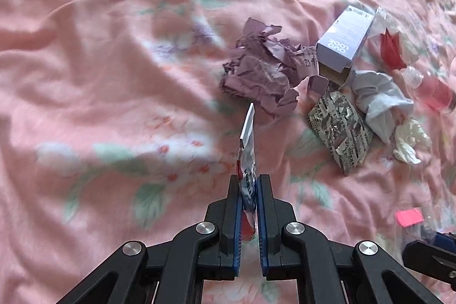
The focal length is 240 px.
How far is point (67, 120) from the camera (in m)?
0.140
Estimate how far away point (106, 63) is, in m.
0.162
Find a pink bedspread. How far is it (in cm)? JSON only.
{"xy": [95, 0], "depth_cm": 17.0}
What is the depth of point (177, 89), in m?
0.174
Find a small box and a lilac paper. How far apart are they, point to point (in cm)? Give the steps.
Small box: pixel (339, 46), depth ≈ 20.3 cm
Lilac paper: pixel (266, 67), depth ≈ 15.6 cm
Gap across the image ≈ 8.1 cm
Depth gap = 20.3 − 15.6 = 4.7 cm
Total distance = √(gap across the image² + depth gap²) = √(8.1² + 4.7²) = 9.4 cm
